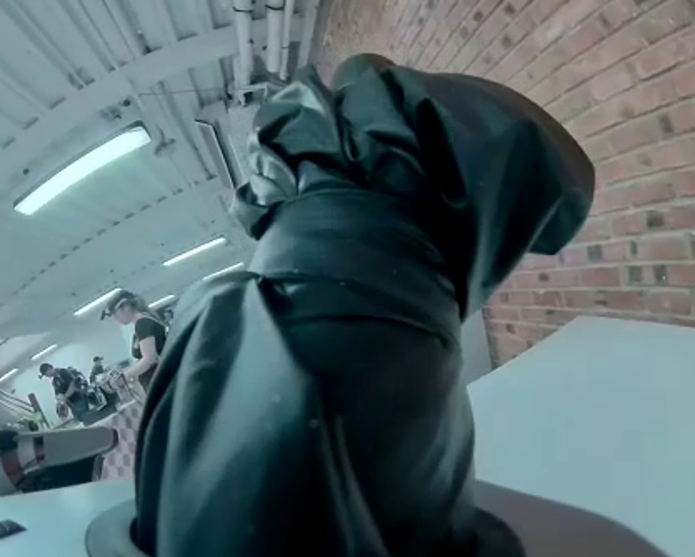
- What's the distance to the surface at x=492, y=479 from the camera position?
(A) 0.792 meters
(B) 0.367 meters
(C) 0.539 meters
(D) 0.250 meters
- D
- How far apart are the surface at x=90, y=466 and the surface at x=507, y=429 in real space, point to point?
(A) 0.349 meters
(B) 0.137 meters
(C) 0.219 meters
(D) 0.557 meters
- D
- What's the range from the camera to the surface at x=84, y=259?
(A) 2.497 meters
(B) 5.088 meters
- A
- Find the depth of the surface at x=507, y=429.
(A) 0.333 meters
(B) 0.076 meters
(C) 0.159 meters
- A
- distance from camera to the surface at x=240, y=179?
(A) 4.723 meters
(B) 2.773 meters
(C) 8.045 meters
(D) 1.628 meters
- B
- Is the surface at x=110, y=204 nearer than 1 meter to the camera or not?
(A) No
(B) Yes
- A
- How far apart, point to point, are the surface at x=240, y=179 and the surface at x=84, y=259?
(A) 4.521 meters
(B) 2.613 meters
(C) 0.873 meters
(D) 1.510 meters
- B
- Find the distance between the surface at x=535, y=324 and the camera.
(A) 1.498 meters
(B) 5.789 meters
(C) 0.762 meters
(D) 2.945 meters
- C
